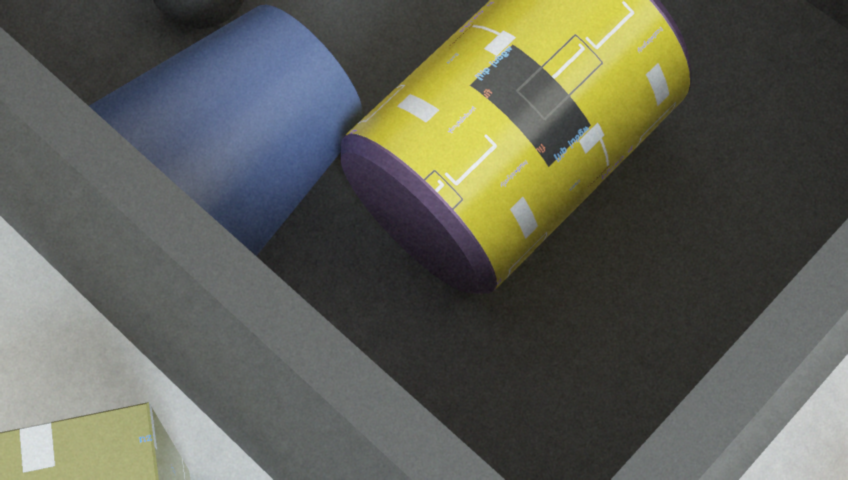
By my estimate, the cup at 241,120 is 44.7 centimeters from the camera.
In the depth comparison of the can at 513,129 and the spot at pixel 311,363, the closer one is the spot at pixel 311,363.
The spot at pixel 325,222 sits 51.1 centimeters from the camera.
Along the camera's viewing axis, the spot at pixel 758,332 is 30.9 centimeters out.
The 3D distance between the can at 513,129 and the cup at 241,120 comes to 8.9 centimeters.
In the real scene, the spot at pixel 758,332 and the spot at pixel 366,306 are separated by 21.0 centimeters, point to point.
Of the spot at pixel 259,104 and the spot at pixel 692,431, the one in front from the camera's view is the spot at pixel 692,431.
As the crow flies, the spot at pixel 127,337 to the spot at pixel 311,363 is 20.1 centimeters.
